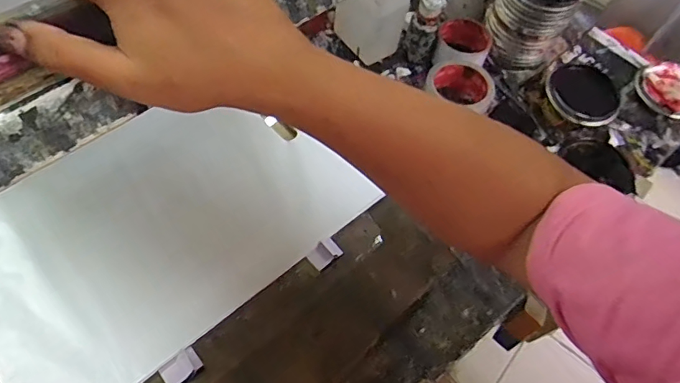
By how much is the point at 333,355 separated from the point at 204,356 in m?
0.146

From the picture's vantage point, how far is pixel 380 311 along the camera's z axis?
1.942 feet

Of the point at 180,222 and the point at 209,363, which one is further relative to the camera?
the point at 180,222

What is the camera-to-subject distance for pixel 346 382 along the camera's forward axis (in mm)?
546

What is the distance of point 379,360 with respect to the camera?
0.561 metres

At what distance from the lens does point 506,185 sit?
1.082ft

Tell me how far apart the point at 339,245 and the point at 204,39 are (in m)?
0.410

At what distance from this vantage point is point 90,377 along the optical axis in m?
0.510

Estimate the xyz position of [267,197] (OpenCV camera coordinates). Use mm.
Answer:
(-97, 7, 640)

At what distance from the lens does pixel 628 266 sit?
0.293 metres

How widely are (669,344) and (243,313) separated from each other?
426mm

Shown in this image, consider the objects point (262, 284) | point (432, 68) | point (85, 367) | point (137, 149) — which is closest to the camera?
point (85, 367)

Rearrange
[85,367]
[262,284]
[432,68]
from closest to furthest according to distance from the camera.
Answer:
1. [85,367]
2. [262,284]
3. [432,68]

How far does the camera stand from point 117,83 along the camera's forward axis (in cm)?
24.8

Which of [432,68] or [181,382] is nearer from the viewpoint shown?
[181,382]

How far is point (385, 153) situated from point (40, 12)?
0.713 ft

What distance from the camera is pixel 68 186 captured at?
0.623 m

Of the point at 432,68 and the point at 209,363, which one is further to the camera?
the point at 432,68

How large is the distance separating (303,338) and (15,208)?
400mm

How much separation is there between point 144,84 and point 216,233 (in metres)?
0.393

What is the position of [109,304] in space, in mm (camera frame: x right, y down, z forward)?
(-270, 132, 556)

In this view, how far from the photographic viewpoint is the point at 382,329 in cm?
58.2

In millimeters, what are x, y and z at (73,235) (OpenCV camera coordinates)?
(-336, 55, 593)
